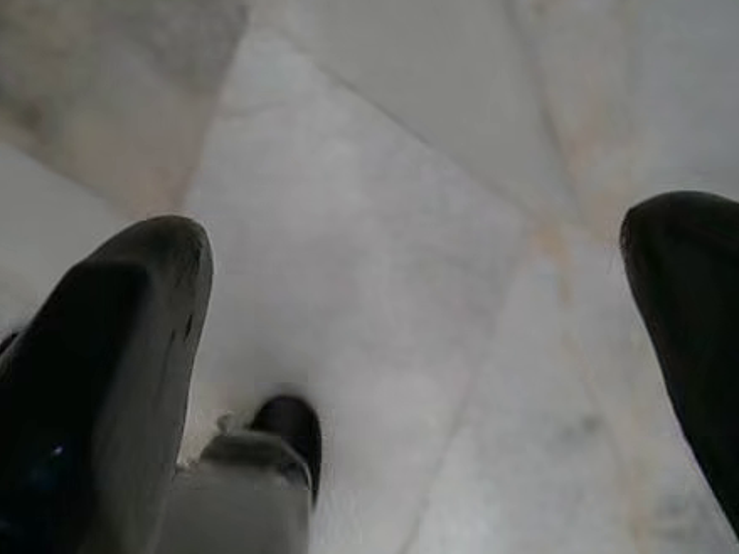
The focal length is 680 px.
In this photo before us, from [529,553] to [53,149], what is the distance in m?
0.577

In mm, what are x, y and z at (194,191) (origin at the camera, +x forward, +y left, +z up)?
(599, 158, 77)

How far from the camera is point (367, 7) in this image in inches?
23.82

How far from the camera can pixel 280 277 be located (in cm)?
61.5

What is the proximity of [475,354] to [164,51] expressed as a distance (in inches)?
15.54

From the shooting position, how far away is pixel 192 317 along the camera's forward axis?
9.0 cm

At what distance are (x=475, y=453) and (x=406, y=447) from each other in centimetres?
6.6

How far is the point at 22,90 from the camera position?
569mm

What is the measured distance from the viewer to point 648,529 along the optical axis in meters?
0.691

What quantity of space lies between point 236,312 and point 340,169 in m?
0.160

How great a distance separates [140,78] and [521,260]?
0.383 meters

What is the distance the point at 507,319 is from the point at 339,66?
278 mm

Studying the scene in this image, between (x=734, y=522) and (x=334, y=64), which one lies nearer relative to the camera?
(x=734, y=522)

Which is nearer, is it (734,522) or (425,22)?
(734,522)

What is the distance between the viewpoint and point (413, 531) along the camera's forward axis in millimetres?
651

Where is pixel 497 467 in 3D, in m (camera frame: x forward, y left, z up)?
(0.659, -0.118, -0.177)

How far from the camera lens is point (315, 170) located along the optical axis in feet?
2.007

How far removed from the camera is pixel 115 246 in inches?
3.09

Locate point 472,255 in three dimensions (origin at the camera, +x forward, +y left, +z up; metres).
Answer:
(0.637, -0.093, 0.020)

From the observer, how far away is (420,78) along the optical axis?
617 millimetres

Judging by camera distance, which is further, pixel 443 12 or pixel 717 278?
pixel 443 12
